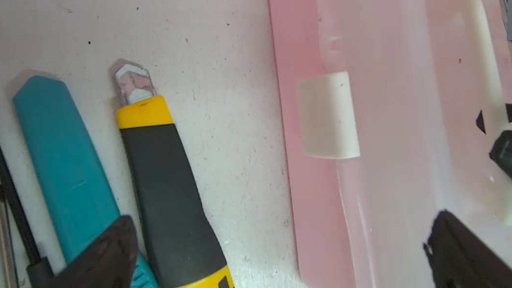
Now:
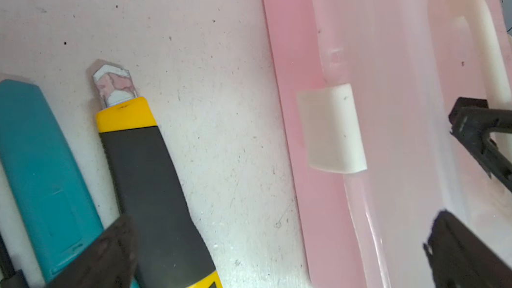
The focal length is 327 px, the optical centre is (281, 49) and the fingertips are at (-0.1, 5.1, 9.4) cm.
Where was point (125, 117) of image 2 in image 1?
[145, 114]
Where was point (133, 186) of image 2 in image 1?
[151, 180]
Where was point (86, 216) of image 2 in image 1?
[107, 208]
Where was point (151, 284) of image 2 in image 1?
[166, 275]
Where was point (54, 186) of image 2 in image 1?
[77, 178]
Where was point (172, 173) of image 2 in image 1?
[187, 169]
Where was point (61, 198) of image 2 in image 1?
[84, 190]
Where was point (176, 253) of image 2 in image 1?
[190, 246]
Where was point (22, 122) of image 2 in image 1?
[49, 116]
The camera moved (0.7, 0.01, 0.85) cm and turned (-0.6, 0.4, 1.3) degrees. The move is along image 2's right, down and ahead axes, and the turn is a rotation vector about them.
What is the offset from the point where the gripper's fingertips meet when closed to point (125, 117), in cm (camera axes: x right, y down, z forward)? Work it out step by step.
In image 1: (145, 114)
Lens distortion: small
Without the rotation = (145, 114) rotated by (0.6, -0.4, -1.3) degrees = (144, 114)
Shift in x = 144 − 125 = 19 px
Pixels from centre = 144 − 281 = -137 px
Depth = (focal length × move right − pixels from centre × move ahead) / shift = (327 × 0.7 − (-137) × 0.85) / 19 = (228.9 − (-116.45)) / 19 = 345.35 / 19 = 18.2 cm
Right of the camera ≈ -8.7 cm
Down from the camera ≈ 3.5 cm
From the fingertips = (right, down, depth) − fingertips = (-8.7, 3.5, 18.2) − (-0.1, 5.1, 9.4) = (-8.6, -1.6, 8.8) cm
Is that point where the fingertips would close? no
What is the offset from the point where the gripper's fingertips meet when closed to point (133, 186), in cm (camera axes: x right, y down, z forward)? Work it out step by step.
In image 1: (151, 180)
Lens distortion: small
Without the rotation = (151, 180) rotated by (0.6, -0.4, -1.3) degrees = (152, 179)
Shift in x = 152 − 133 = 19 px
Pixels from centre = 152 − 281 = -129 px
Depth = (focal length × move right − pixels from centre × move ahead) / shift = (327 × 0.7 − (-129) × 0.85) / 19 = (228.9 − (-109.65)) / 19 = 338.55 / 19 = 17.8 cm
Right of the camera ≈ -8.1 cm
Down from the camera ≈ 7.0 cm
From the fingertips = (right, down, depth) − fingertips = (-8.1, 7.0, 17.8) − (-0.1, 5.1, 9.4) = (-8.0, 1.9, 8.4) cm
Is that point where the fingertips would close? no
